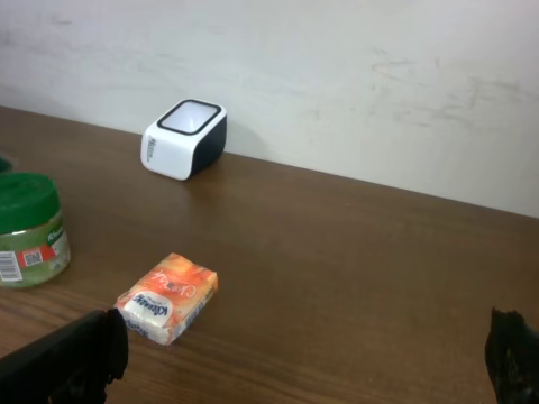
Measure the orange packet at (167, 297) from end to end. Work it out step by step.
True size: about 7.5 cm
Endpoints: (135, 329), (199, 266)
Size in pixels = sqrt((199 - 135)^2 + (329 - 266)^2) = 90 px
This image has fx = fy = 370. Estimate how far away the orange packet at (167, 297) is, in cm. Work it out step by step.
Depth = focal length * true size / size in pixels = 370 * 7.5 / 90 = 30.8 cm
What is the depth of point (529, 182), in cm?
58.0
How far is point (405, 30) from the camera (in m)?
0.517
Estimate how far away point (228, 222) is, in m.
0.461
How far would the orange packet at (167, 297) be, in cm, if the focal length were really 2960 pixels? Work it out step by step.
Depth = focal length * true size / size in pixels = 2960 * 7.5 / 90 = 246.7 cm
